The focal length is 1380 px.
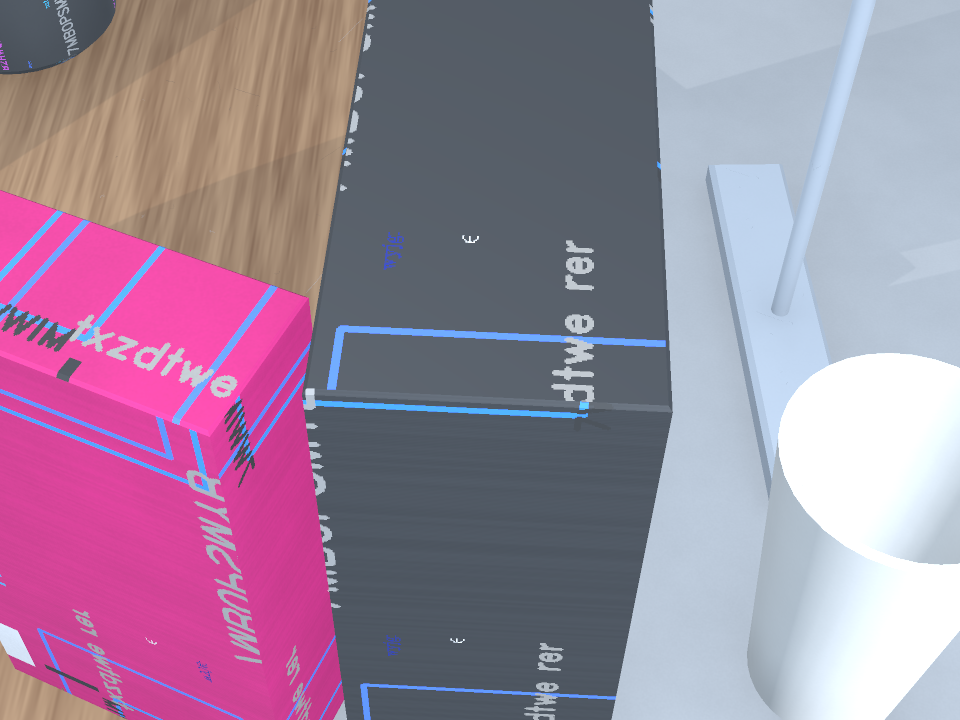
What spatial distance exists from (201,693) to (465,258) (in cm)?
16.9

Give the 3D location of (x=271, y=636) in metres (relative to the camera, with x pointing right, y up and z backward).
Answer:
(-0.050, -0.067, -0.332)

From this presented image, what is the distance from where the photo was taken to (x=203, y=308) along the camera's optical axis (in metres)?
0.281

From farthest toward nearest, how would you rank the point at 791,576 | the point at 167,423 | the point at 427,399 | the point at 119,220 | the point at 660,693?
the point at 119,220, the point at 660,693, the point at 791,576, the point at 167,423, the point at 427,399

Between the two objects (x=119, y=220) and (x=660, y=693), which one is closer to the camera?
(x=660, y=693)

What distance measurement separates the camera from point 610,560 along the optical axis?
27.1 cm

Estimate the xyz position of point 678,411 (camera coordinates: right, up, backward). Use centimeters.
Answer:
(7.0, -1.8, -48.7)

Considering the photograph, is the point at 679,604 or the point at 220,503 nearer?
the point at 220,503

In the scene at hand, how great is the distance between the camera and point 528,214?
0.263 meters

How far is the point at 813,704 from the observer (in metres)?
0.394

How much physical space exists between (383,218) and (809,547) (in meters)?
0.144

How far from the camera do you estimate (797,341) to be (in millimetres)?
492

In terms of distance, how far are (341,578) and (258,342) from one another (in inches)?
2.01

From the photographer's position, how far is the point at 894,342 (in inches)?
20.03

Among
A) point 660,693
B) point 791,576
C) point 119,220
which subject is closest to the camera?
point 791,576

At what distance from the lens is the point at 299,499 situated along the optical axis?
319mm

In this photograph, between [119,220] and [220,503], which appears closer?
[220,503]

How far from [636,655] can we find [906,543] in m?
0.088

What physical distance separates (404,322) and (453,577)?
0.062 metres

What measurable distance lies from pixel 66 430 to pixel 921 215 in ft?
1.251

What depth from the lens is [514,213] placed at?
26.3 cm

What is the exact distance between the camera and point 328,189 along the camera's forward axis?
554mm

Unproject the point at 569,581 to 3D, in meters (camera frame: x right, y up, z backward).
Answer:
(0.018, -0.045, -0.278)
